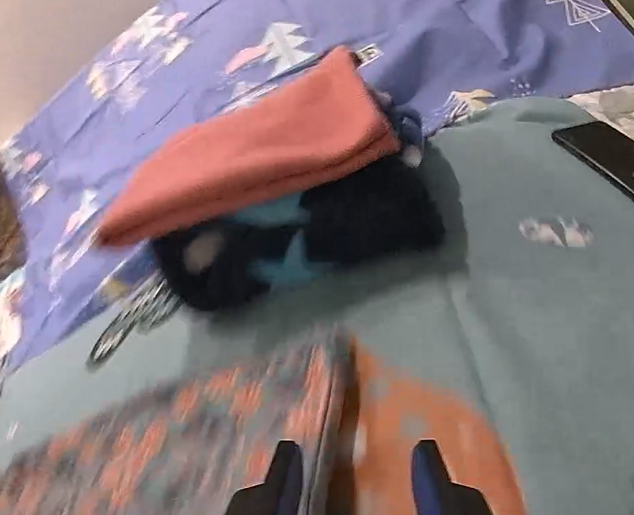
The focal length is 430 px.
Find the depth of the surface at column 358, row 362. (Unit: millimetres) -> Around 191 millimeters.
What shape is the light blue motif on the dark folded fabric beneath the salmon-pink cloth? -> A star.
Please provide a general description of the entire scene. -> Folded fabrics are stacked on a grey-green cloth, with a salmon-pink piece resting on top of a dark one with light blue motifs. A purple patterned sheet lies behind them, and a black phone rests at the right. In the foreground, the dark tips of a gripper appear near a grey and orange patterned fabric.
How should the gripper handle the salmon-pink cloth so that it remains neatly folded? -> Grasp all of its folded layers together and lift it slowly while keeping it level.
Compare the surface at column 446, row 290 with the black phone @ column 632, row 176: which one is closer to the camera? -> The surface at column 446, row 290.
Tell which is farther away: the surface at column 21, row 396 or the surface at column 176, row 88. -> The surface at column 176, row 88.
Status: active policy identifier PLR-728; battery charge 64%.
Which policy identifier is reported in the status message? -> The reported policy identifier is PLR-728.
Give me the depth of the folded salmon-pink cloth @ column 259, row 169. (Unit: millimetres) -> Around 224 millimeters.
